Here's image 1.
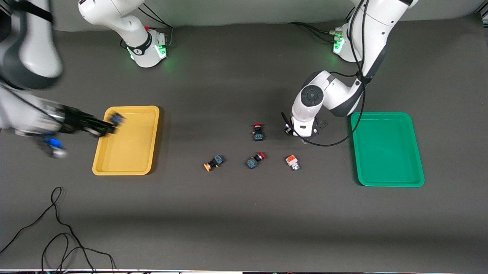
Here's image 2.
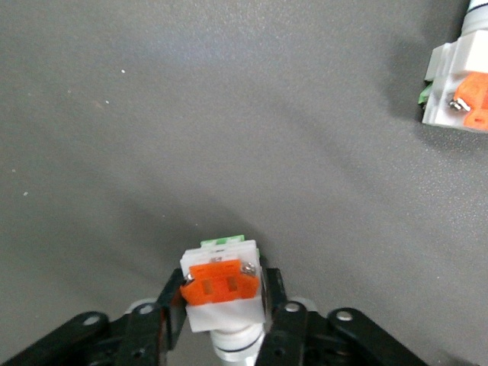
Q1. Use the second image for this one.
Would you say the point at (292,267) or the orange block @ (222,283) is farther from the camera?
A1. The point at (292,267).

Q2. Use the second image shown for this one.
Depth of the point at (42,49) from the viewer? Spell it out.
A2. One hundred forty-one millimetres.

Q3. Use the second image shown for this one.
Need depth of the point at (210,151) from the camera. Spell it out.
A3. One hundred forty-nine millimetres.

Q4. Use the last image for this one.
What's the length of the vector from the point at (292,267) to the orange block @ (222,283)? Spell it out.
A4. Forty-seven millimetres.

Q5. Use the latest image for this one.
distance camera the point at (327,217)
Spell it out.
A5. One hundred fifty-three millimetres.

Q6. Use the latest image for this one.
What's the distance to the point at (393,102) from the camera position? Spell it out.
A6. One hundred thirty-nine millimetres.

